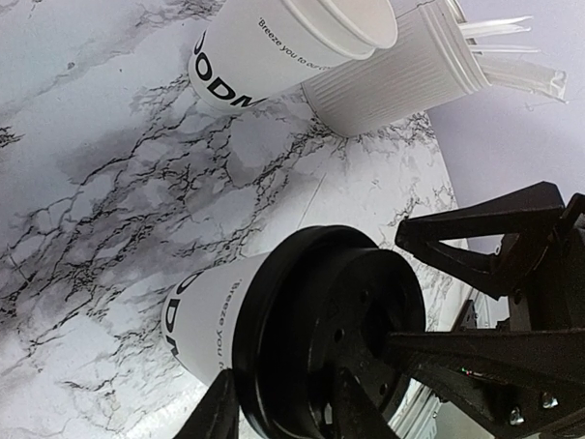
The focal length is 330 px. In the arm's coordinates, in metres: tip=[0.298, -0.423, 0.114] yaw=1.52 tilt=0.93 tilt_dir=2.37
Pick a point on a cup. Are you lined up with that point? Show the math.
Cup: at (431, 69)
Going straight down, the gripper lands at: (284, 383)
Gap right in the picture ≈ 0.143 m
Gap up in the picture ≈ 0.184 m
Picture right, in the arm's axes = (cos(yaw), sin(yaw)) = (cos(1.52), sin(1.52)) = (0.051, 0.999)
Picture up, in the arm's axes = (-sin(yaw), cos(yaw)) = (-0.999, 0.051)
Move = gap right × picture right + gap up × picture up = 0.143 × (0.051, 0.999) + 0.184 × (-0.999, 0.051) = (-0.177, 0.152) m
Target = tip + move = (0.298, -0.423) + (-0.177, 0.152) = (0.121, -0.271) m
Distance to move = √((-0.177)² + 0.152²) = 0.233 m
Lined up (within 0.02 m)? 0.233 ≥ 0.02, so no
